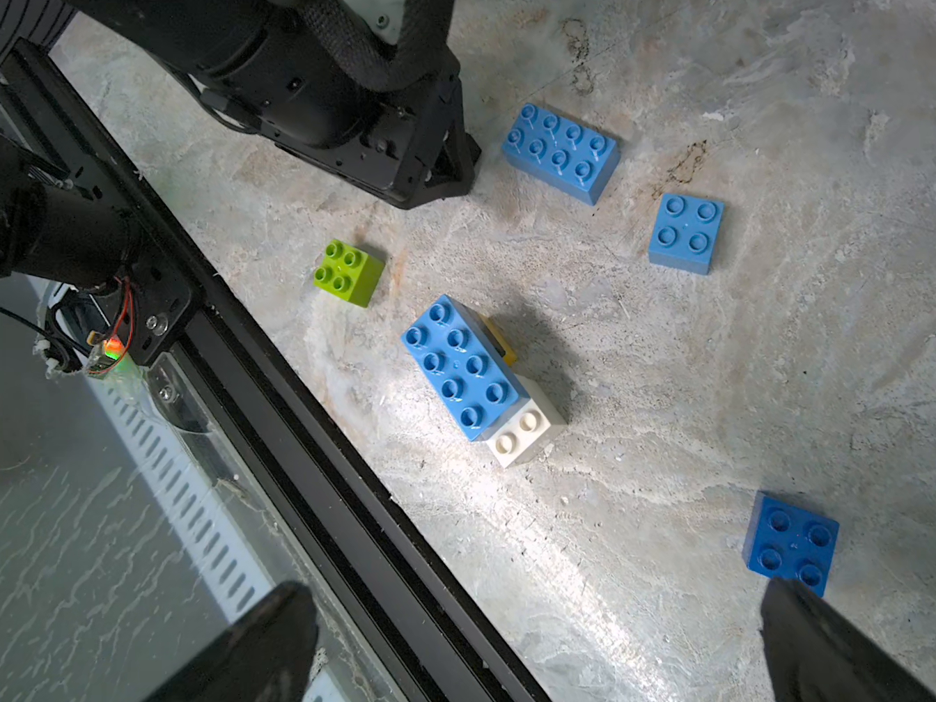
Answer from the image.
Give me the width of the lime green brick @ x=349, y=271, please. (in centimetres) around 3.6 centimetres
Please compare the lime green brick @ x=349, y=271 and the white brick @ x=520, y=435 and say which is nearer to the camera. the white brick
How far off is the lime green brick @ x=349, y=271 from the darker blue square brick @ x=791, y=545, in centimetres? around 27.2 centimetres
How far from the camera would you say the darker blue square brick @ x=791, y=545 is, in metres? around 0.210 metres
